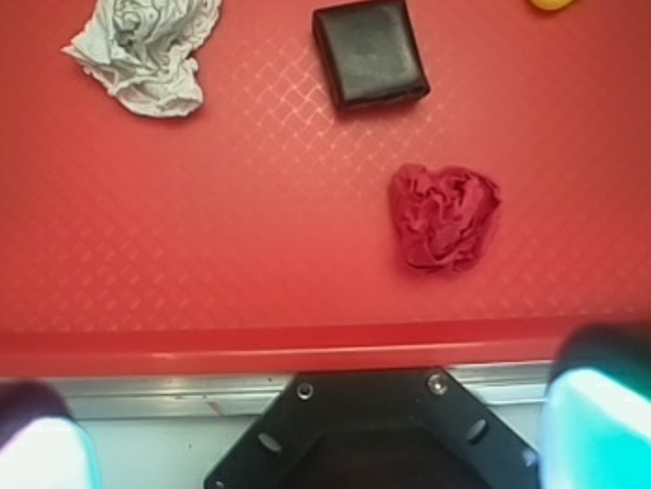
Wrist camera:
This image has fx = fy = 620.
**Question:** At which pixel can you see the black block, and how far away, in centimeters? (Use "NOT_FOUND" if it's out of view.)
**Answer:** column 372, row 55, 26.2 centimetres

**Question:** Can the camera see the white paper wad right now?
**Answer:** Yes

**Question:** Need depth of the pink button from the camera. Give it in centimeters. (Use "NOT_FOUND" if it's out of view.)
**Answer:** NOT_FOUND

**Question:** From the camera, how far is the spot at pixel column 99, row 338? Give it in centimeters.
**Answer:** I'd say 27.1 centimetres.

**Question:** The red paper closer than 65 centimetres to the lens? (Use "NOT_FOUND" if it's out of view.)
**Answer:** Yes

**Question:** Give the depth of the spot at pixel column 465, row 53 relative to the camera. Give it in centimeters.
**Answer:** Approximately 28.3 centimetres.

